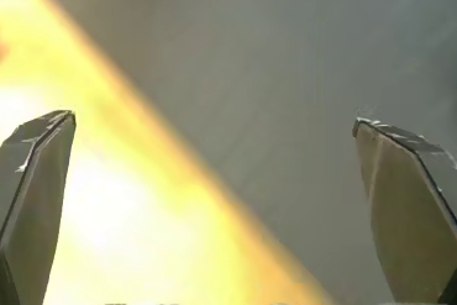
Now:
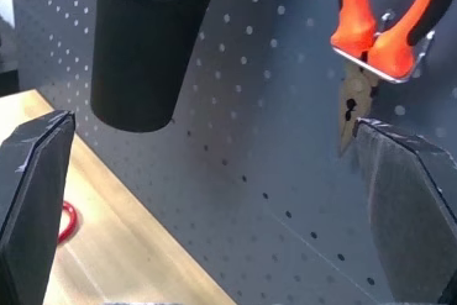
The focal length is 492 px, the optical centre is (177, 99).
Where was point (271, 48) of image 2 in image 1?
out of view
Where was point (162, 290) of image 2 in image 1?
[49, 94]
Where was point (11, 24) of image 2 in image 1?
out of view
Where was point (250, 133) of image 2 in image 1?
out of view
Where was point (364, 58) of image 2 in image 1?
out of view
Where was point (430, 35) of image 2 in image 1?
out of view
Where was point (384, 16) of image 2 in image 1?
out of view
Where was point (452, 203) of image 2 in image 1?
on the gripper
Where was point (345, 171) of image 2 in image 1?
out of view
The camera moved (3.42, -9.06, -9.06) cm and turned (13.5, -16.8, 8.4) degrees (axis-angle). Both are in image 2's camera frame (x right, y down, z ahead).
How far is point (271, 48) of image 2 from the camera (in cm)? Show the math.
In image 1: out of view, so can't triangulate
Depth ≈ 34.4 cm
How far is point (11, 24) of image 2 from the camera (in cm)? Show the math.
In image 1: out of view, so can't triangulate
Depth ≈ 116.2 cm
